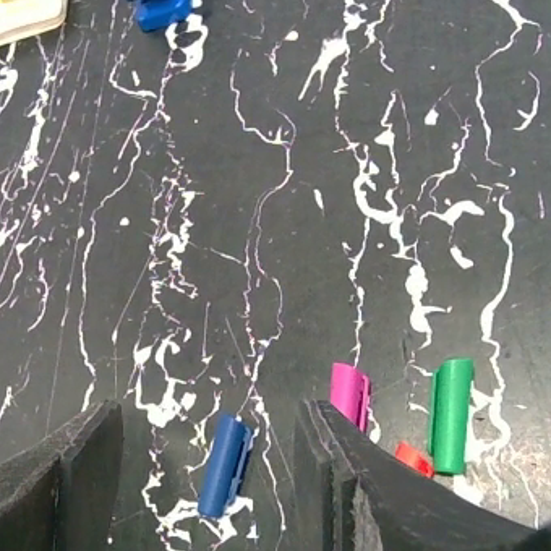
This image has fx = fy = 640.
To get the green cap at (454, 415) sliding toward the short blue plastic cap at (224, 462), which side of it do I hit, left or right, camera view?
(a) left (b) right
(b)
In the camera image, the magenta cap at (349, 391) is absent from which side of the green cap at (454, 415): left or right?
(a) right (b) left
(a)
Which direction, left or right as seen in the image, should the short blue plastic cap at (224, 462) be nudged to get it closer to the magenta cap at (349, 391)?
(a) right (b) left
(a)
